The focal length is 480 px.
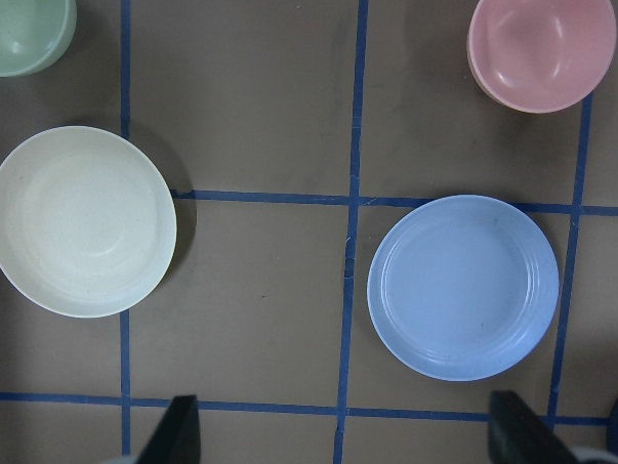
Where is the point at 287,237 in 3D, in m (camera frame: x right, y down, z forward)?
(-0.024, 0.006, 0.520)

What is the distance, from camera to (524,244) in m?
0.510

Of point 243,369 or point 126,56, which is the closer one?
point 126,56

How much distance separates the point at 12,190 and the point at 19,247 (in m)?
0.062

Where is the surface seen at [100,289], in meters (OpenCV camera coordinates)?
(-0.228, 0.063, 0.520)

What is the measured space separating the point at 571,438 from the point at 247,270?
0.420 m

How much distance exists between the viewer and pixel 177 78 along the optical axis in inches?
19.67

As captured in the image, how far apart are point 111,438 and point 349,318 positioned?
31.2cm

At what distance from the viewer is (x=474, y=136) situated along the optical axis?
50.6 centimetres

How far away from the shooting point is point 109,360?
539 mm

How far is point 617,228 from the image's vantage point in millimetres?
518

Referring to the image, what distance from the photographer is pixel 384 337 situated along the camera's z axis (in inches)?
20.31

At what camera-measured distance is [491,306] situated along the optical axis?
20.70 inches

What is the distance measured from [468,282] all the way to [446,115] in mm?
182

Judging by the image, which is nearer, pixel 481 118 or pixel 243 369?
pixel 481 118

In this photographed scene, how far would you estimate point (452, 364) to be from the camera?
52.9 centimetres

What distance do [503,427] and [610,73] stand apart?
1.629 ft

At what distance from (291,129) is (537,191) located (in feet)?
0.892

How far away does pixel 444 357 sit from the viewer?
53.0cm

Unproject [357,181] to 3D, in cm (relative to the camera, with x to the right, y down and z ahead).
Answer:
(5.2, -5.4, 51.3)
